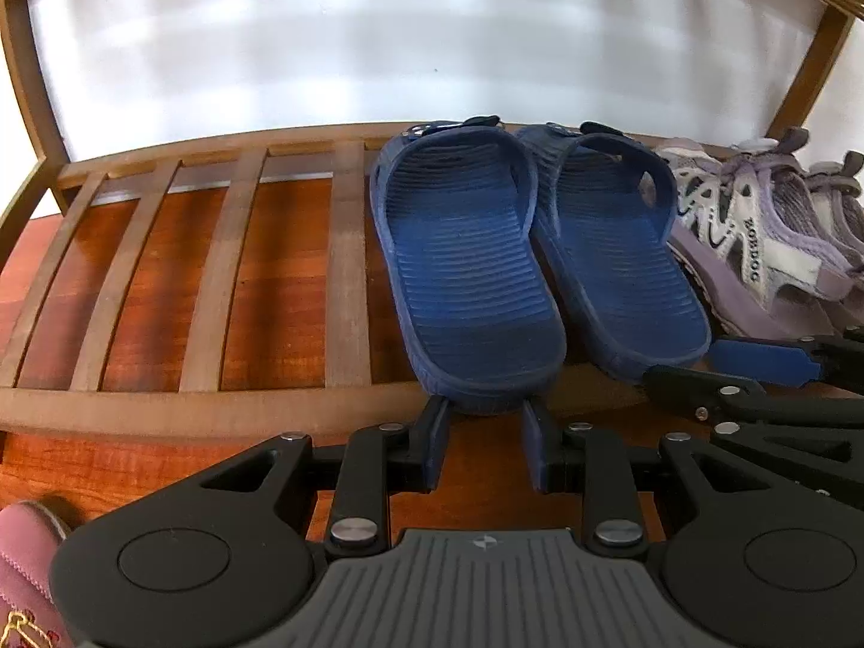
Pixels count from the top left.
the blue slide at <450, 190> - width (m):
0.07
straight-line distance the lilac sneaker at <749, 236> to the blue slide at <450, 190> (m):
0.16
